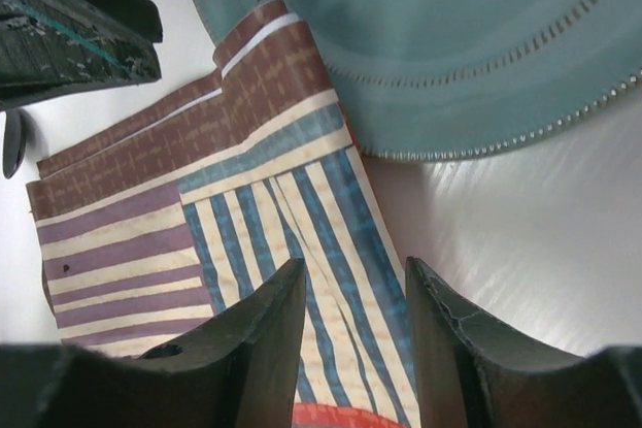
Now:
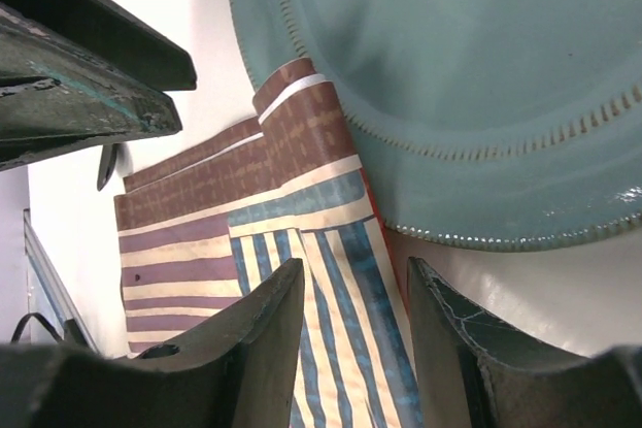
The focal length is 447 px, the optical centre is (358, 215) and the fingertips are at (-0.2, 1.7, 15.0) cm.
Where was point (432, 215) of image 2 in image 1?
[410, 136]
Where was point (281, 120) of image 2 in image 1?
[254, 64]
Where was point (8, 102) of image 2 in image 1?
out of view
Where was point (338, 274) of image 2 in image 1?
[319, 208]
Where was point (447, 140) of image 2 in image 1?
[418, 69]
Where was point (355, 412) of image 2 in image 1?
[336, 346]
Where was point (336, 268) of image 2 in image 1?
[316, 202]
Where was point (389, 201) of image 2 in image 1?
[365, 131]
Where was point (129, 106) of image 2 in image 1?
[110, 50]
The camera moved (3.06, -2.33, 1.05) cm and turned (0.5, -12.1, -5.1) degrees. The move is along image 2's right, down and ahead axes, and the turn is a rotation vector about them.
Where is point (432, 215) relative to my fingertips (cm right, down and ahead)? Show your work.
Same point in image 1: (410, 136)
Lens distortion: small
Without the rotation = (410, 136) rotated by (-0.5, 12.1, 5.1) degrees = (516, 146)
Shift in x = 516 - 432 = 84 px
Pixels from centre = 516 - 358 = 158 px
Depth = (focal length * move right - pixels from centre * move ahead) / shift = (447 * 3.06 - 158 * 1.05) / 84 = (1367.82 - 165.9) / 84 = 1201.92 / 84 = 14.3 cm
Right of the camera = (x - centre x) * depth / focal length = (432 - 358) * 14.3 / 447 = 2.4 cm
Down from the camera = (y - centre y) * depth / focal length = (215 - 215) * 14.3 / 447 = 0.0 cm
From the fingertips = (right, down, depth) - fingertips = (2.4, 0.0, 14.3) - (-0.2, 1.7, 15.0) = (2.6, -1.7, -0.7) cm
Would the fingertips close on that exact spot? maybe
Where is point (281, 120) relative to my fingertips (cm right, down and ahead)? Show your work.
Same point in image 1: (254, 64)
Lens distortion: small
Without the rotation = (254, 64) rotated by (-0.5, 12.1, 5.1) degrees = (363, 67)
Shift in x = 363 - 281 = 82 px
Pixels from centre = 363 - 358 = 5 px
Depth = (focal length * move right - pixels from centre * move ahead) / shift = (447 * 3.06 - 5 * 1.05) / 82 = (1367.82 - 5.25) / 82 = 1362.57 / 82 = 16.6 cm
Right of the camera = (x - centre x) * depth / focal length = (281 - 358) * 16.6 / 447 = -2.9 cm
Down from the camera = (y - centre y) * depth / focal length = (120 - 215) * 16.6 / 447 = -3.5 cm
From the fingertips = (right, down, depth) - fingertips = (-2.9, -3.5, 16.6) - (-0.2, 1.7, 15.0) = (-2.7, -5.2, 1.6) cm
Would the fingertips close on that exact spot? no
